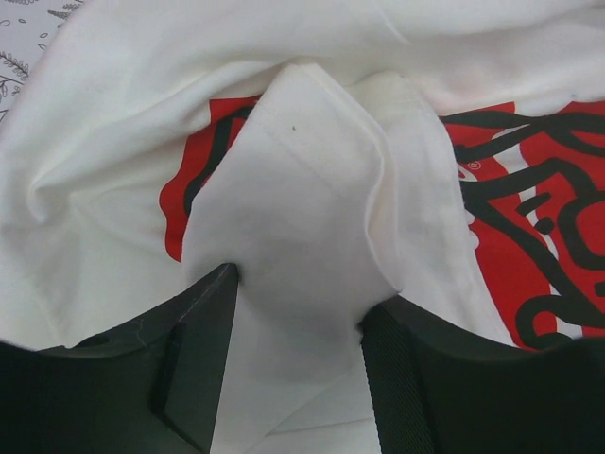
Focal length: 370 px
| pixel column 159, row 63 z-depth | 13.5 cm. |
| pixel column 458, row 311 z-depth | 15.8 cm. |
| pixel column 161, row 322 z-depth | 8.8 cm. |
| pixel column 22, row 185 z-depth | 14.2 cm. |
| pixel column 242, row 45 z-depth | 12.4 cm. |
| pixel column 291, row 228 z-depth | 13.5 cm. |
